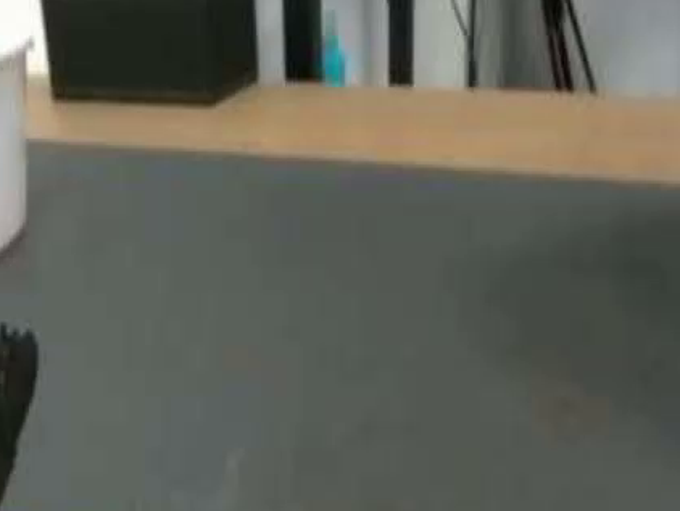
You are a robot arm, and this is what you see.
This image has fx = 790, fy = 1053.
1. I'd like the distance from the camera to pixel column 100, row 221. Use centimetres.
Approximately 55.3 cm
2. Is pixel column 244, row 371 nearer the camera than pixel column 49, row 178, or is it the reverse?
Pixel column 244, row 371
3. Let me know the depth of pixel column 406, row 395. Use centimetres.
Approximately 35.4 cm
4. What's the z-distance of pixel column 671, row 13 from the camera (centimetres)?
Approximately 293.9 cm
5. Let me know the depth of pixel column 268, row 105. Use centimetres.
Approximately 83.6 cm
6. What's the depth to pixel column 469, row 205 (centimetres)?
Approximately 54.8 cm
